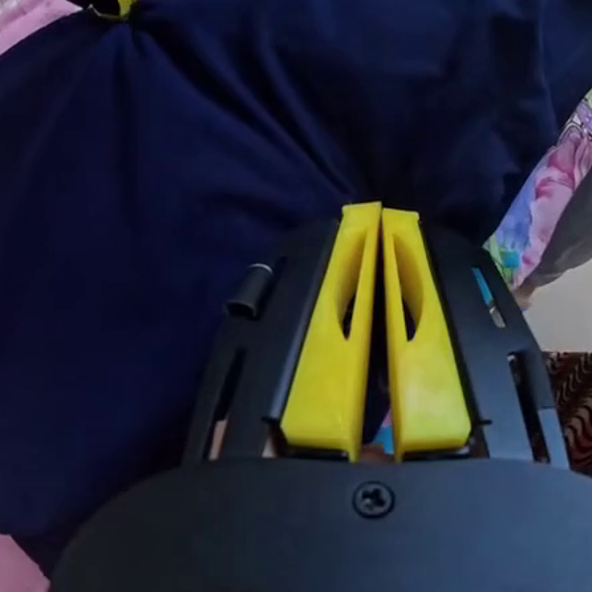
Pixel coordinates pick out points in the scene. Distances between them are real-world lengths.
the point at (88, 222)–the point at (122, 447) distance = 3.9 inches
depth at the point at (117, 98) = 6.7 inches
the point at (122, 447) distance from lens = 6.1 inches
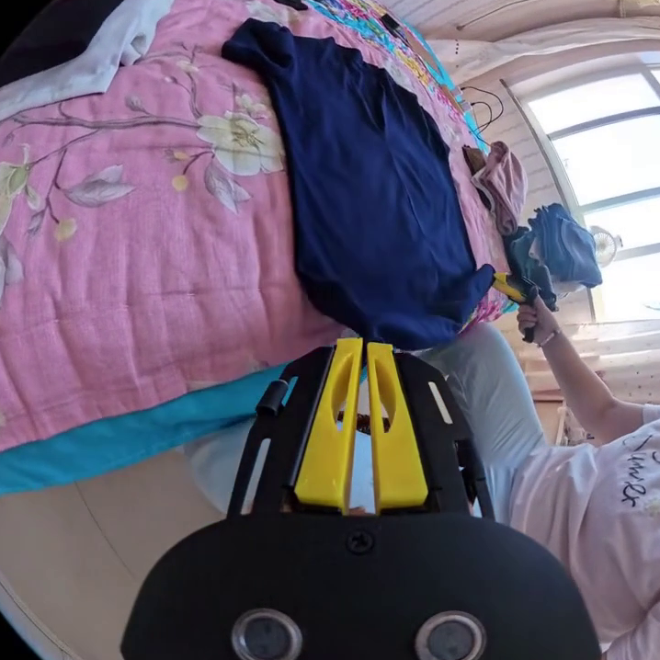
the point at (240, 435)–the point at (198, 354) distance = 3.9 inches
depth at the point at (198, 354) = 7.4 inches
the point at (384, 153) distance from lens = 14.4 inches
